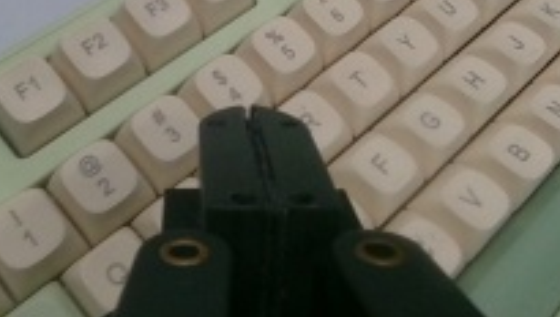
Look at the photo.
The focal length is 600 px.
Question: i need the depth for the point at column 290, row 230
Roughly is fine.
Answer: 75 millimetres

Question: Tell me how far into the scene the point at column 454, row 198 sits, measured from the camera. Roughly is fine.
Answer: 143 millimetres

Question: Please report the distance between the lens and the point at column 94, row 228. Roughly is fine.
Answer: 123 millimetres

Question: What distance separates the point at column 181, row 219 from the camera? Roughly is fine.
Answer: 83 millimetres

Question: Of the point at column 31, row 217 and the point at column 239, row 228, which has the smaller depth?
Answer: The point at column 239, row 228

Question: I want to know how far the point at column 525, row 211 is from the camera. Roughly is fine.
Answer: 150 millimetres

